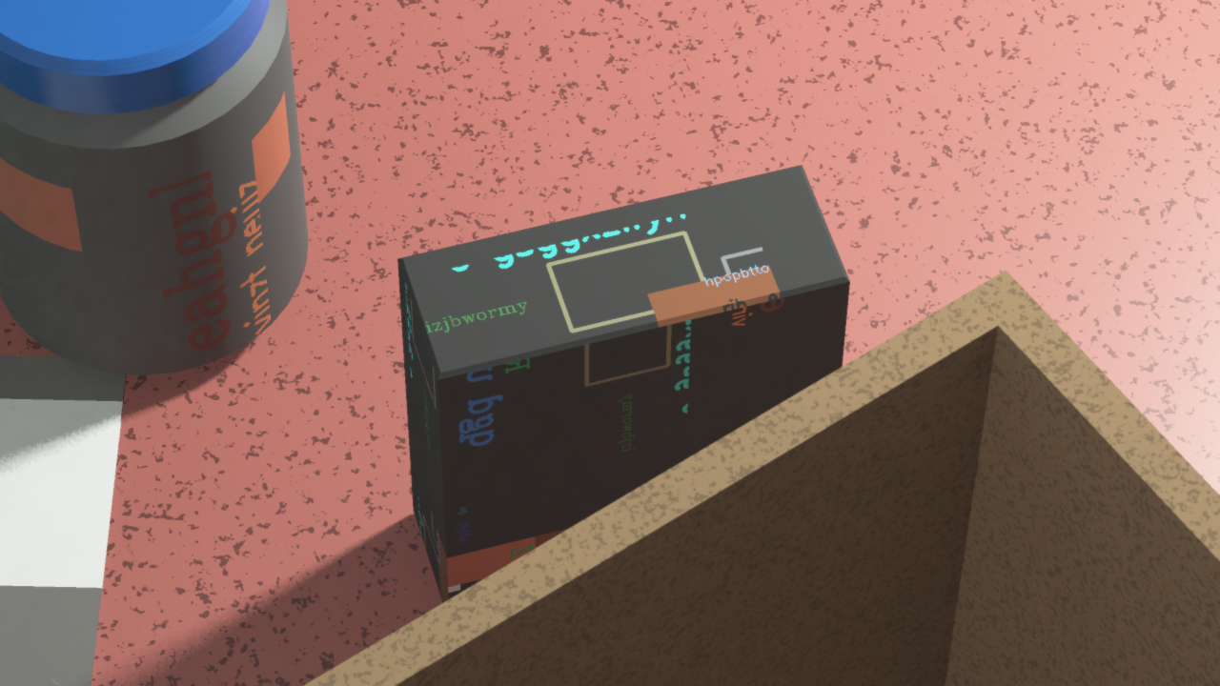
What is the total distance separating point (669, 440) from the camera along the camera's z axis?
28.91 inches

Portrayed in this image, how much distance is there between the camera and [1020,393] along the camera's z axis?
21.25 inches

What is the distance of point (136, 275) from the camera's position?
76.3 cm

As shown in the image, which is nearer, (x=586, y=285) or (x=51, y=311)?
(x=586, y=285)

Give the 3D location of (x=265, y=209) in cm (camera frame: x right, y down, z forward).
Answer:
(-6.7, -2.6, 76.9)

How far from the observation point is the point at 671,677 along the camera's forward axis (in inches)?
21.68

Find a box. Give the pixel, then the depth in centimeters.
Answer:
(604, 356), 70.6 centimeters

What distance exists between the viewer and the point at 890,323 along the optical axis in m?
0.807

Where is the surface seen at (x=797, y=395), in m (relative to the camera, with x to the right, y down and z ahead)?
(0.025, 0.007, 0.528)

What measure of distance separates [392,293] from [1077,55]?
0.157 m

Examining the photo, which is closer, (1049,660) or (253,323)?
(1049,660)

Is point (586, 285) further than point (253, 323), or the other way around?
point (253, 323)

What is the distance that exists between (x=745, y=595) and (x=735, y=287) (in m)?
0.167

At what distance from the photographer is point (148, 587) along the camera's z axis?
770mm

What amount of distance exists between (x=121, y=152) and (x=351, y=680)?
0.249 metres

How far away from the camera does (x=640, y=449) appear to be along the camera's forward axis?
734 mm

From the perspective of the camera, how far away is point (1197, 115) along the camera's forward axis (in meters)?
0.839

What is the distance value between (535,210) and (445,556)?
0.342 feet
